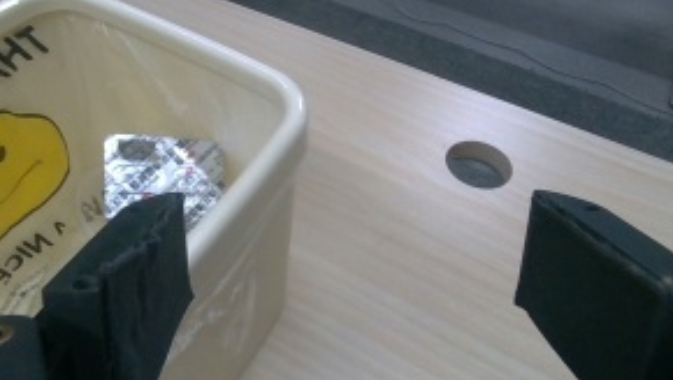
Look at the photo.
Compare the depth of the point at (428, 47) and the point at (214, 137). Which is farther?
My answer is the point at (428, 47).
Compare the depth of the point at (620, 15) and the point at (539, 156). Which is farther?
My answer is the point at (620, 15).
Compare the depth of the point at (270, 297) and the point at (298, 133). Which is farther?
My answer is the point at (270, 297).
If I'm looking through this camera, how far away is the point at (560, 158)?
It's about 39.8 cm away.
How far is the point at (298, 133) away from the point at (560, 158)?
About 28.4 cm apart.
